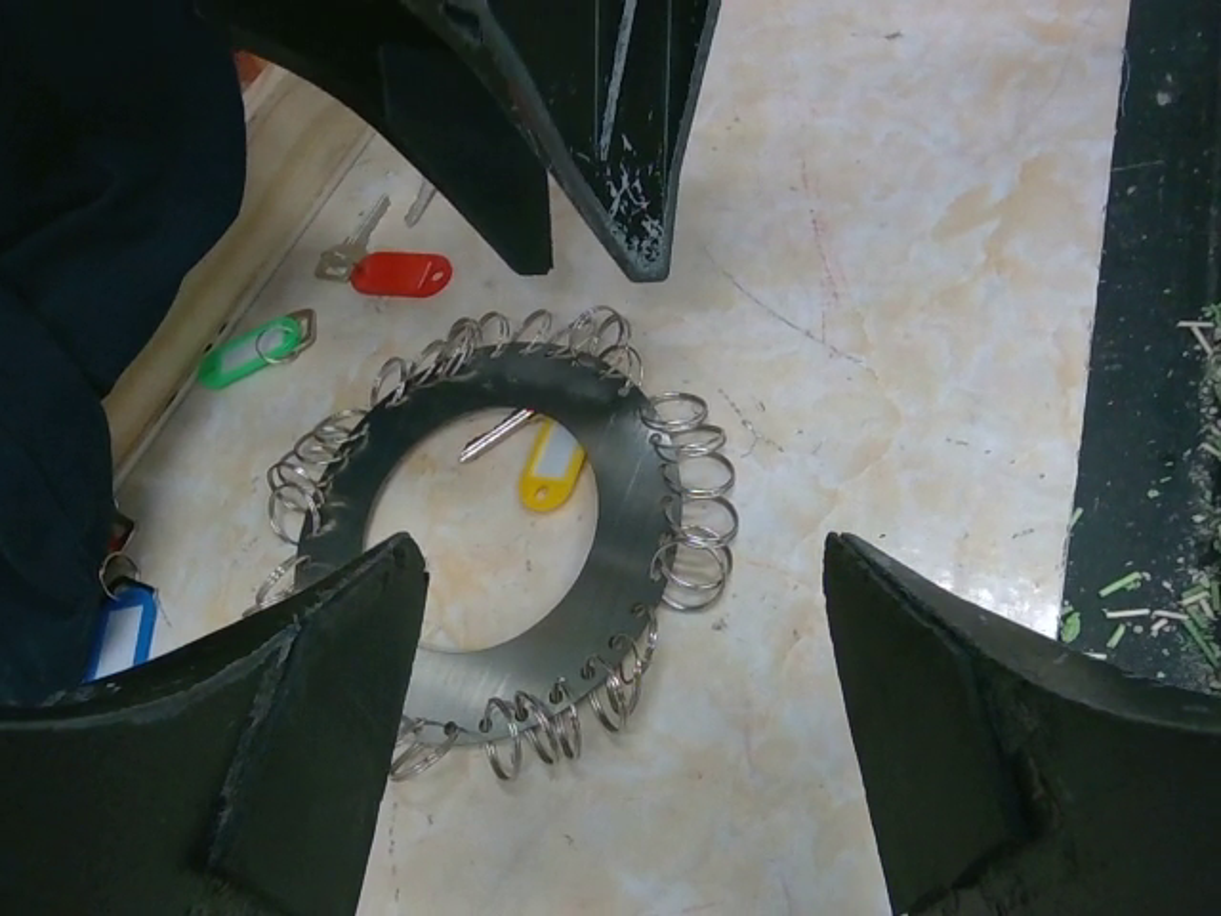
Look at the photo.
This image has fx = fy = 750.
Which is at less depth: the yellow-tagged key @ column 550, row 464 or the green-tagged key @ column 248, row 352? The yellow-tagged key
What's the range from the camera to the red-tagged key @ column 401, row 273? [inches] 12.5 in
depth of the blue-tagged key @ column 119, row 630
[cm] 26.7 cm
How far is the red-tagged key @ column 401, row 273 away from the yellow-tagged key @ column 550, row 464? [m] 0.125 m
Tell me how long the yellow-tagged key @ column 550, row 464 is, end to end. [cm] 3.0 cm
